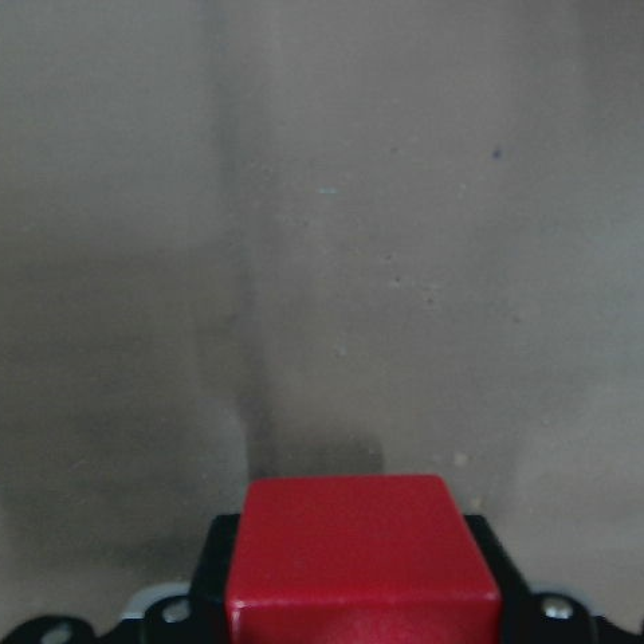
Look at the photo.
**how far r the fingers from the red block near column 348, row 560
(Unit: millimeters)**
41 millimetres

